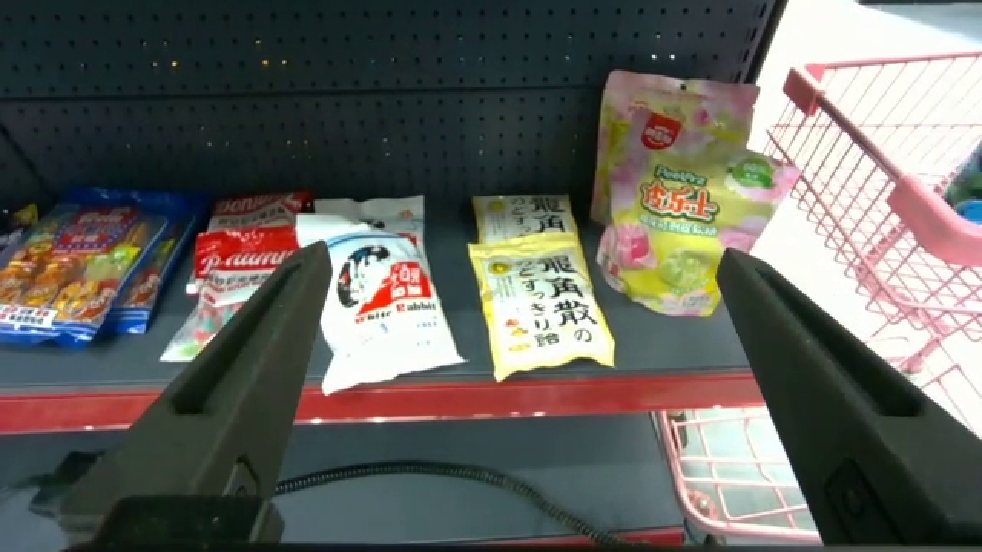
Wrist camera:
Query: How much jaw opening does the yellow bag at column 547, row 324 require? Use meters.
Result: About 0.119m across.
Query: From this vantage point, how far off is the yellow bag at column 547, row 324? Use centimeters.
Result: Roughly 52.1cm.
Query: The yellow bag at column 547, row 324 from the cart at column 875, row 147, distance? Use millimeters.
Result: Just about 326mm.
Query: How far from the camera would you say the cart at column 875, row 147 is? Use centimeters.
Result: I'd say 42.5cm.
